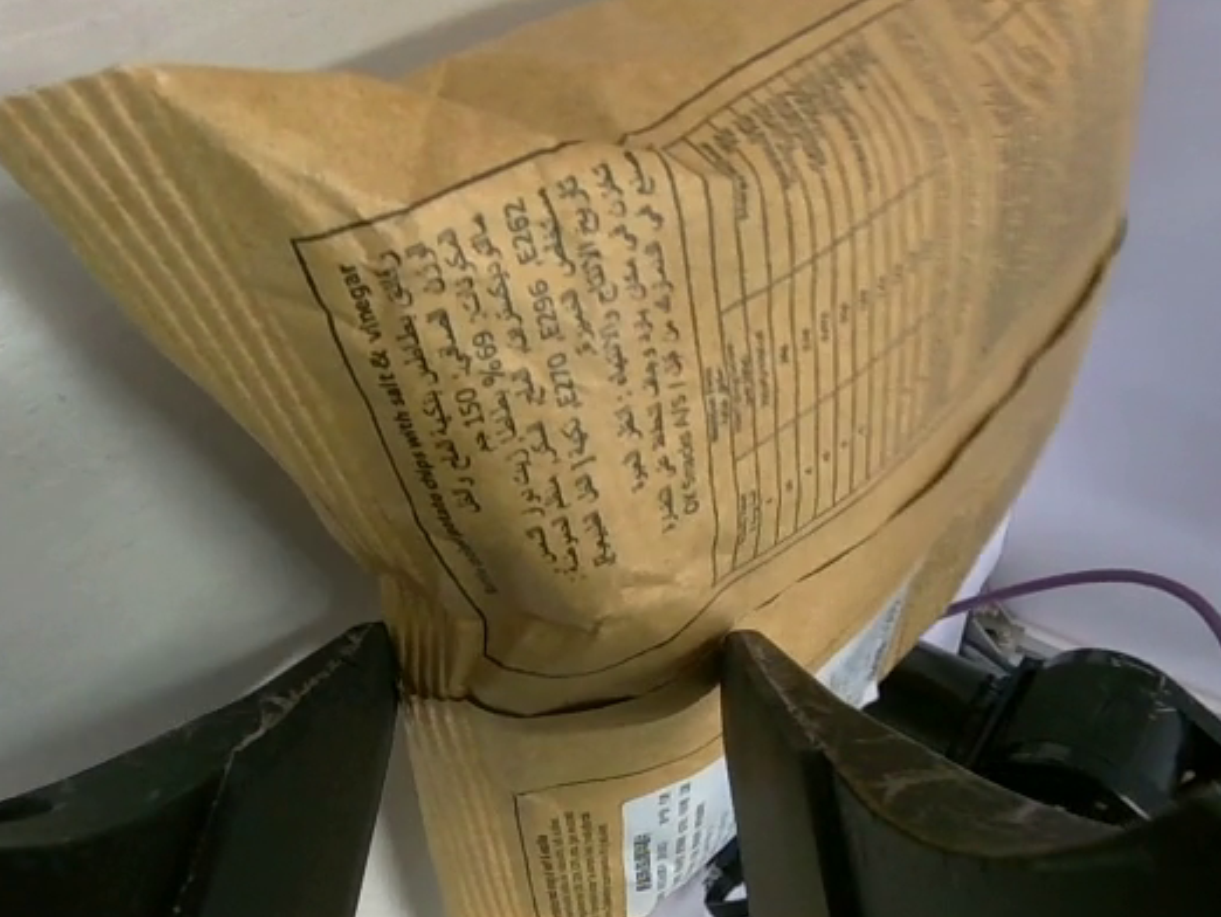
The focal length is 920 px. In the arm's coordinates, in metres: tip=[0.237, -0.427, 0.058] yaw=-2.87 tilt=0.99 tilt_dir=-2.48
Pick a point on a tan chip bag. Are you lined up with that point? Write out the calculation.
Tan chip bag: at (656, 326)
Going straight down, the gripper lands at: (555, 648)
Gap right in the image ≈ -0.004 m
Gap up in the image ≈ 0.058 m
Image right, in the arm's axes = (cos(yaw), sin(yaw)) = (cos(-2.87), sin(-2.87)) = (-0.963, -0.268)
Image up, in the arm's axes = (-sin(yaw), cos(yaw)) = (0.268, -0.963)
Move = gap right × image right + gap up × image up = -0.004 × (-0.963, -0.268) + 0.058 × (0.268, -0.963) = (0.019, -0.055) m
Target = tip + move = (0.237, -0.427) + (0.019, -0.055) = (0.256, -0.482) m
Distance to move = √(0.019² + (-0.055)²) = 0.058 m
Lined up (within 0.02 m)? 0.058 ≥ 0.02, so no
